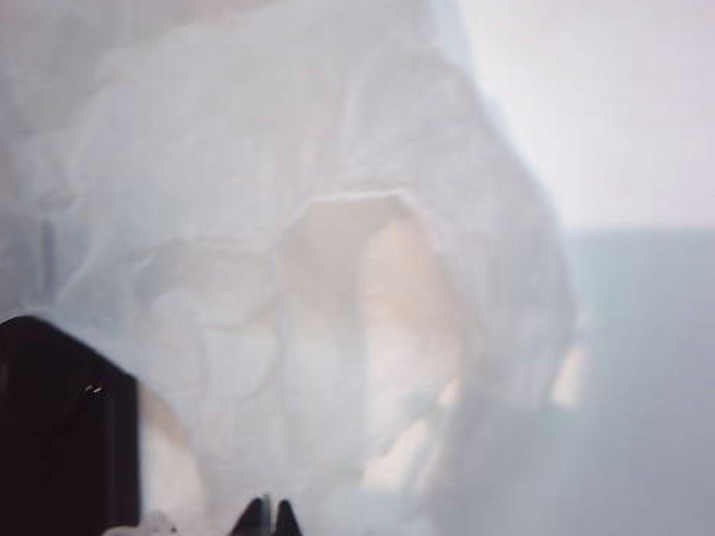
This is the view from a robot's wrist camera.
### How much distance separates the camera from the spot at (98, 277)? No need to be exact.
30 cm

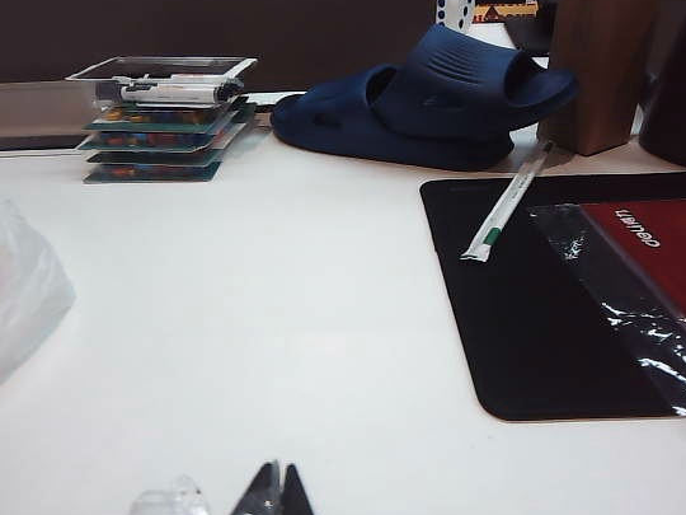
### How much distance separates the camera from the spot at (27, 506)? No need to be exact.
26 cm

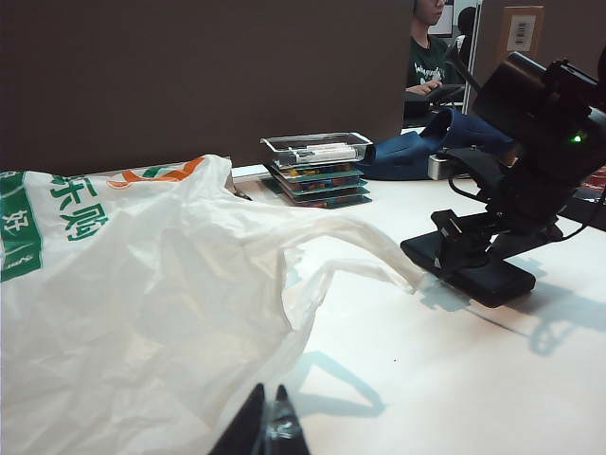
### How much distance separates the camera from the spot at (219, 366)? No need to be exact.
25 cm

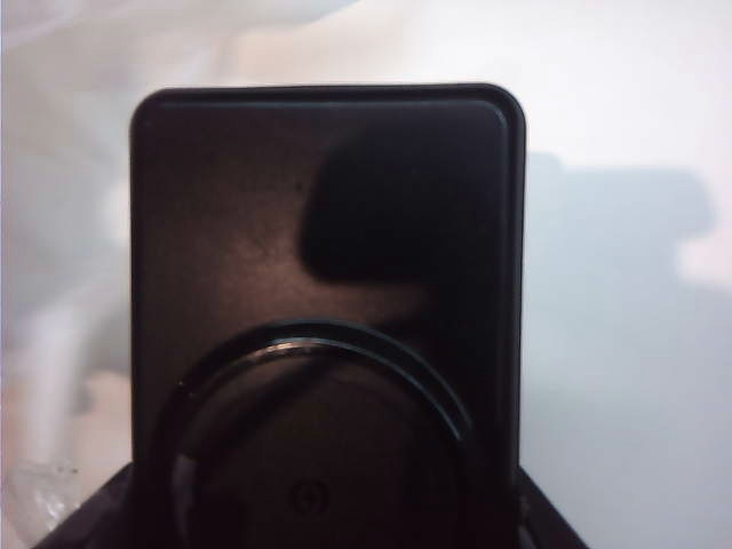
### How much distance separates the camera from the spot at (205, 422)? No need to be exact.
8 cm

